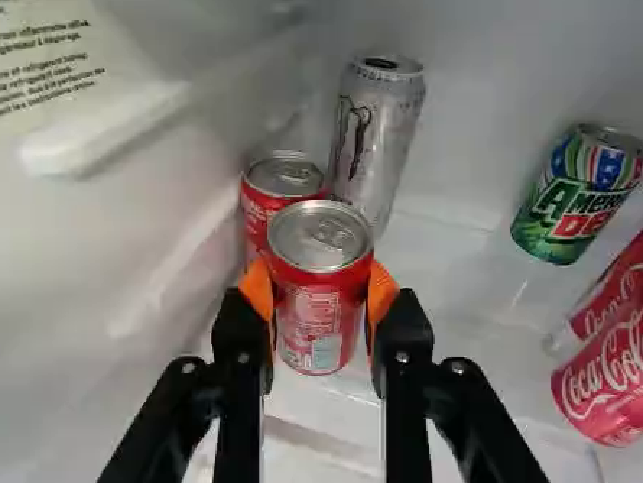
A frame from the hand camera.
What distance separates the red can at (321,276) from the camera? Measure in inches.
6 in.
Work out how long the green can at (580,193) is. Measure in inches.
5 in or so.
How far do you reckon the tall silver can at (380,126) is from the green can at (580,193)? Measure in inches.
My estimate is 7 in.
